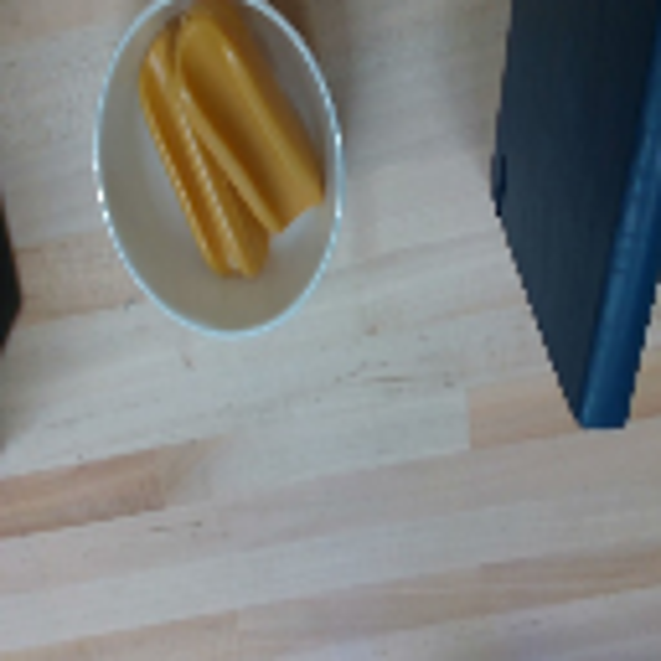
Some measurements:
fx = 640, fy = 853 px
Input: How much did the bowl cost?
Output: The photo can't show what the bowl cost.
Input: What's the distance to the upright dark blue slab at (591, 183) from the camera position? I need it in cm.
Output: 21.1
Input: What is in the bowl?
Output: Two yellow-orange plastic-looking pieces.
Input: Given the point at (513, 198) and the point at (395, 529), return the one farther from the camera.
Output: point at (395, 529)
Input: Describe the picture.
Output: A pale bowl holding yellow-orange pieces sits on a light wooden surface, with a dark blue slab-like object at the right and a dark object partly visible at the left edge.
